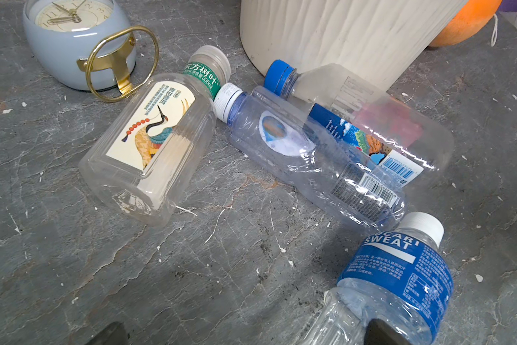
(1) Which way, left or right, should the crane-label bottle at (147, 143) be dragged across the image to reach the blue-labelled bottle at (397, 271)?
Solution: right
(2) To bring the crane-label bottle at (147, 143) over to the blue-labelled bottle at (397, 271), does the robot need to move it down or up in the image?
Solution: down
